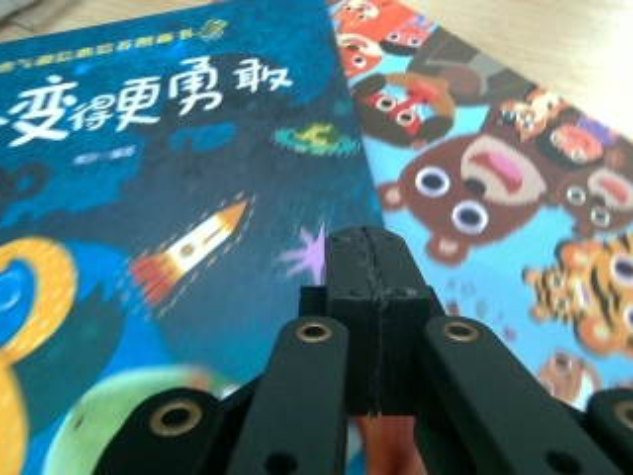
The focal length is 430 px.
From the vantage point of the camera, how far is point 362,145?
153 millimetres

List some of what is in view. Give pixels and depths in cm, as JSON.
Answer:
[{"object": "blue book", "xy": [105, 198], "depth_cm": 15.0}, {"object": "animal book", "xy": [548, 246], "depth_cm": 13.0}]

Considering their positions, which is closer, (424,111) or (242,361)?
(242,361)

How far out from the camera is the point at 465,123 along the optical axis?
6.28 inches

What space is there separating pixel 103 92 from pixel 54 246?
0.253 ft

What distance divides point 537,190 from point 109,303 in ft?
0.46

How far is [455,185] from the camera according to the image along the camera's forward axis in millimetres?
146

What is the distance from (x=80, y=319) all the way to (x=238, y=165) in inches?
2.74

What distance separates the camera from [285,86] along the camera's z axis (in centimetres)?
17.4

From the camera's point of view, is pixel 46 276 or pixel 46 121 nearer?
pixel 46 276

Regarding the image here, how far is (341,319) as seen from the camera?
72 millimetres

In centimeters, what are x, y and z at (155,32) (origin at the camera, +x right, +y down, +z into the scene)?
(-7.6, -9.7, 20.4)

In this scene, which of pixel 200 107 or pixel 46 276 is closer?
pixel 46 276

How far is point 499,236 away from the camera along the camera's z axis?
134mm

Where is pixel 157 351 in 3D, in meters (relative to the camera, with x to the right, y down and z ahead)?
(-0.043, 0.031, 0.118)

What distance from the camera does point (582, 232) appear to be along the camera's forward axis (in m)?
0.13

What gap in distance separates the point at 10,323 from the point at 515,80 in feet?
0.64

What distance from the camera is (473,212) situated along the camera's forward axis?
0.14 m
